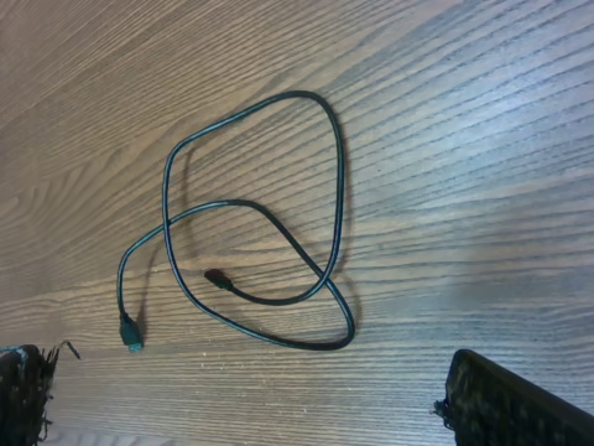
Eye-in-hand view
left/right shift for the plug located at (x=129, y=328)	Left 0.118 metres
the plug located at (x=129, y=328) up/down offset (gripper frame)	Down 0.176 metres
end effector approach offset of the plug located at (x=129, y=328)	0.227 metres
